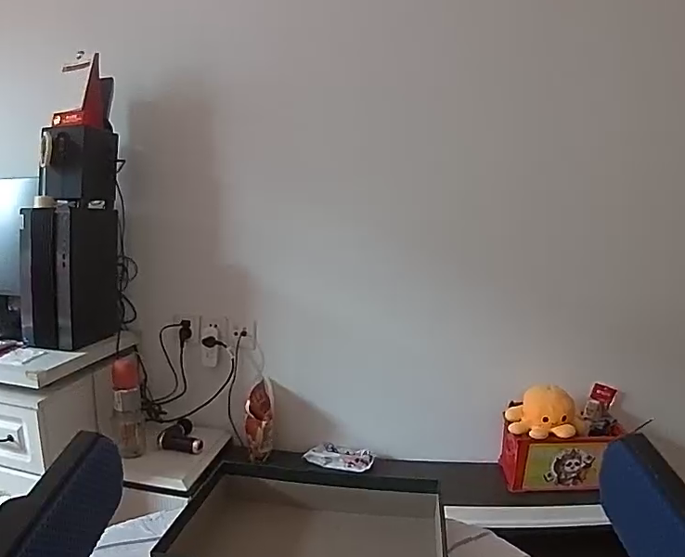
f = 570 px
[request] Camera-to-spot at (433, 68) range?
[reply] 1.56 meters
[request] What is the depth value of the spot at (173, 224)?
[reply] 1.66 meters
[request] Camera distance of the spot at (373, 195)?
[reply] 1.60 meters
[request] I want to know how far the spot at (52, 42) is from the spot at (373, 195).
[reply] 1.24 meters
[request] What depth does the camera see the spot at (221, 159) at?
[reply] 1.64 meters
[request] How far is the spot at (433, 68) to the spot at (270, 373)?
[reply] 1.01 meters
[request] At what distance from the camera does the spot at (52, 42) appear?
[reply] 1.68 meters
